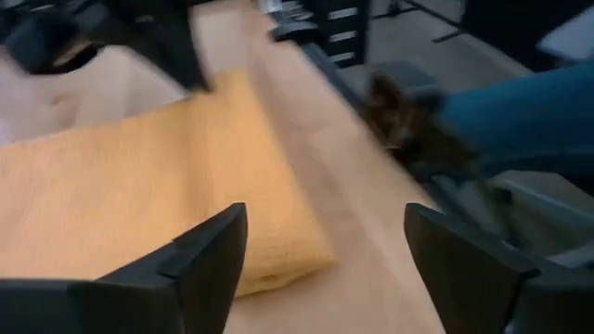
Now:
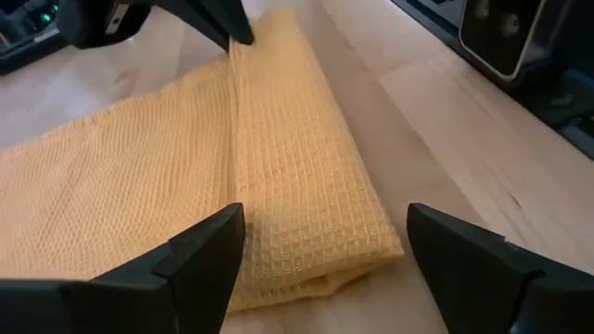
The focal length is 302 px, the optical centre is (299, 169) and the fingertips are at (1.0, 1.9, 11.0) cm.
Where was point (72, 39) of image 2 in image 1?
[27, 64]
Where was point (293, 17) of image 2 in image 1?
[246, 78]
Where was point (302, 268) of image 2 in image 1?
[264, 267]
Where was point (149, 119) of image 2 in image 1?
[109, 147]
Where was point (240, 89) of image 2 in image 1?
[206, 130]
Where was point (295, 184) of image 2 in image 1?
[262, 206]
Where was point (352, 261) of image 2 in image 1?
[306, 262]
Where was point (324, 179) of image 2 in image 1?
[285, 205]
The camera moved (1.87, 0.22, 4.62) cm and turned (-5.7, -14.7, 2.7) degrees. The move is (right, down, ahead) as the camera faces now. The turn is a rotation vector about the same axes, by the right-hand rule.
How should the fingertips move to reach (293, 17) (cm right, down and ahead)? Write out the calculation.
Match in image 1: (246, 78)
Lens distortion: small
With the camera's turn undone = (246, 78) rotated by (5.7, 14.7, -2.7) degrees = (319, 46)
Shift in y = 46 - 17 = 29 px
Pixels from centre = 46 - 169 = -123 px
Depth = (focal length × move down - pixels from centre × move ahead) / shift = (302 × 0.22 - (-123) × 4.62) / 29 = (66.44 - (-568.26)) / 29 = 634.7 / 29 = 21.9 cm
Right of the camera ≈ -0.4 cm
Down from the camera ≈ -11.2 cm
From the fingertips = (right, down, depth) - fingertips = (-0.4, -11.2, 21.9) - (1.0, 1.9, 11.0) = (-1.4, -13.1, 10.9) cm
Between the fingers? no
